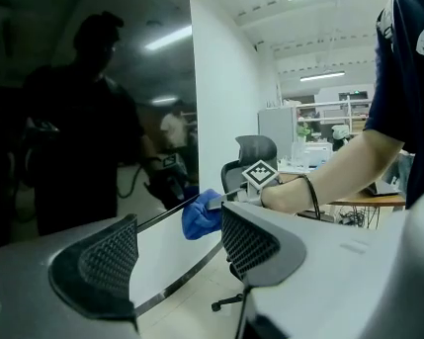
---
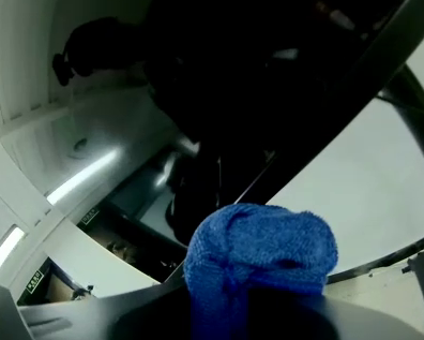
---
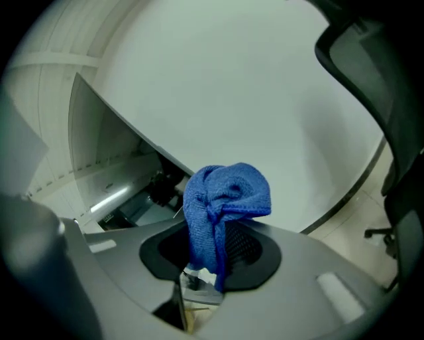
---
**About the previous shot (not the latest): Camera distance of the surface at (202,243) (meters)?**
0.08

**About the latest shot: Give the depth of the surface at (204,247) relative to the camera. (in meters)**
0.08

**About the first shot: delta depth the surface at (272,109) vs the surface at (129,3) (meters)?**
1.95

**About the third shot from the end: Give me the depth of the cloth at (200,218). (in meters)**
0.36

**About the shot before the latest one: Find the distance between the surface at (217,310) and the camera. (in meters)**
0.07

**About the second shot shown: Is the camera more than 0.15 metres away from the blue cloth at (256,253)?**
No.

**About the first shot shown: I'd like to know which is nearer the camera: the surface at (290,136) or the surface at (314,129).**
surface at (290,136)

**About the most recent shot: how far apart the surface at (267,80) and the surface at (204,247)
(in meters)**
0.60

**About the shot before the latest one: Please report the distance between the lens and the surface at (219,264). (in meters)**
0.08

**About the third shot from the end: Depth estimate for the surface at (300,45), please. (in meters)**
2.25

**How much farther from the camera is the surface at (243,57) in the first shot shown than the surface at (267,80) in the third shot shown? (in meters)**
1.36

